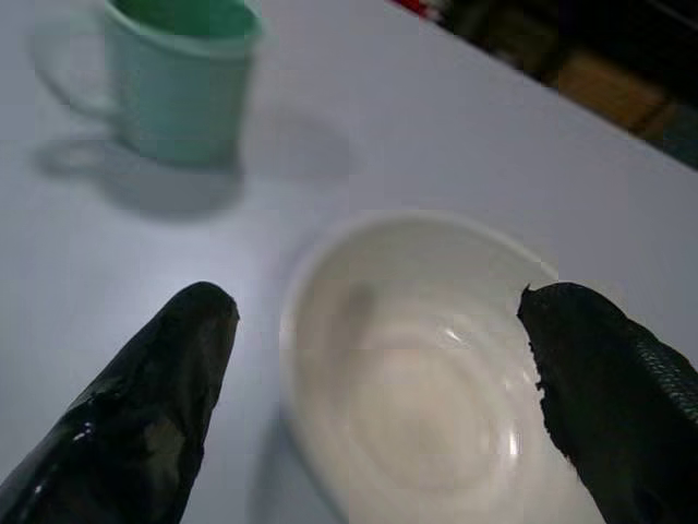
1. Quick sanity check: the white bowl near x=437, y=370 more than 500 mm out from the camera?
no
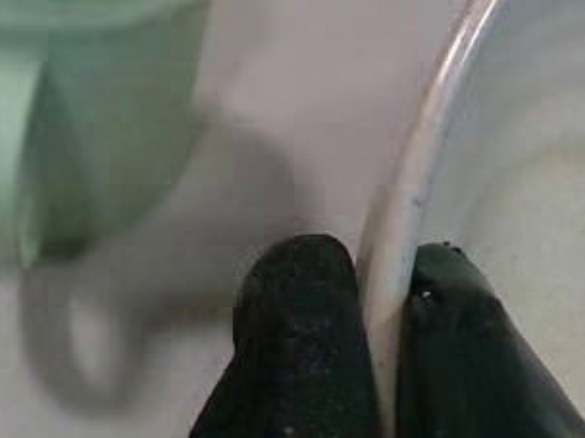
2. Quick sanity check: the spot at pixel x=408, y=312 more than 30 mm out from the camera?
yes
